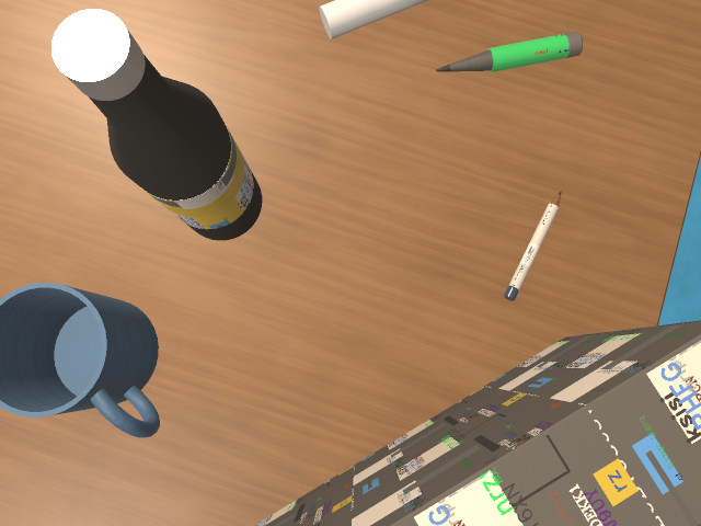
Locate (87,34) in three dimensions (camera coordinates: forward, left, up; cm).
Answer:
(23.6, 10.0, 8.7)

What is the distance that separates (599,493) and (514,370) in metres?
0.192

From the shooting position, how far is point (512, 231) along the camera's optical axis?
0.457 m

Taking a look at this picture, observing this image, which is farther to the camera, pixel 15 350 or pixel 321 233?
pixel 321 233

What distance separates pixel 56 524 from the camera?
0.428 m

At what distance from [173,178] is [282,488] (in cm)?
23.4

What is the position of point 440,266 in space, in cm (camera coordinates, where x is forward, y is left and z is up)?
(45.4, -6.6, -0.3)

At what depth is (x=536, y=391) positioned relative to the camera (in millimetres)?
320

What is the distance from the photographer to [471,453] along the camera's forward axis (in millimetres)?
273

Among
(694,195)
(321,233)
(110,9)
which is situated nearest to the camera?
(321,233)

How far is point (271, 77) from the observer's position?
479 millimetres

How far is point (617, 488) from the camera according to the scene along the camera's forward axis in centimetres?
23.7

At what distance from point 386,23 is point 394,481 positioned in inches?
13.59

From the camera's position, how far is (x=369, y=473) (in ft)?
1.196

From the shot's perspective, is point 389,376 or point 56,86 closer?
point 389,376

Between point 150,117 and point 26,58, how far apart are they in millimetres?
282

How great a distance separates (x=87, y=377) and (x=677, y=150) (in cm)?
46.4

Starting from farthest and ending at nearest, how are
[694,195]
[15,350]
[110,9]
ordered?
[694,195]
[110,9]
[15,350]

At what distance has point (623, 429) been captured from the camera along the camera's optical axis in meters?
0.241

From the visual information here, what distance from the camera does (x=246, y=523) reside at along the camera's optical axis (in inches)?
16.81

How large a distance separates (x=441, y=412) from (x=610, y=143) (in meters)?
0.238

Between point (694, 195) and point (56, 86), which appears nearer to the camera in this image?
point (56, 86)

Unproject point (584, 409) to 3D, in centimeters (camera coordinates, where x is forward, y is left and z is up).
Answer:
(24.2, -9.1, -5.7)
